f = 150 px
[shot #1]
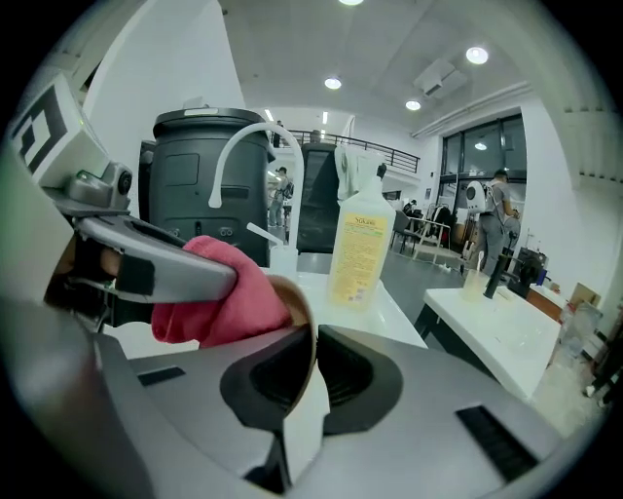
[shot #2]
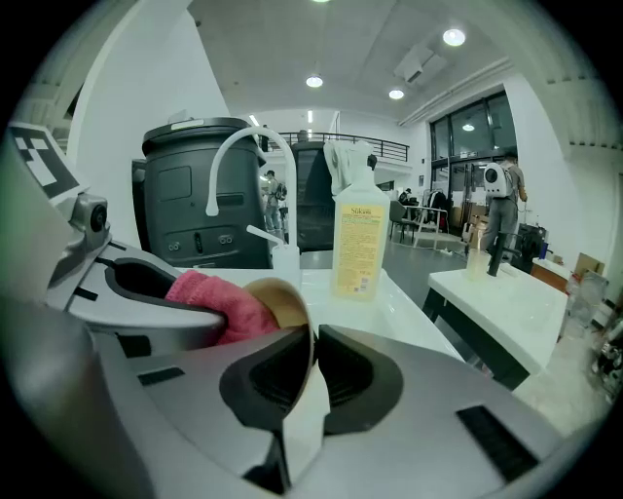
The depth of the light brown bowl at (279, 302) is 13.1 cm.
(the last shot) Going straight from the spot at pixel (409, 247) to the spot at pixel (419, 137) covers 518.0 cm.
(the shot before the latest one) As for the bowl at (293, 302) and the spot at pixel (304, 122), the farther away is the spot at pixel (304, 122).
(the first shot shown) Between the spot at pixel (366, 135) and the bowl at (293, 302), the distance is 658.3 cm.
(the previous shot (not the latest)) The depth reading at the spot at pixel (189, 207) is 47.1 cm.
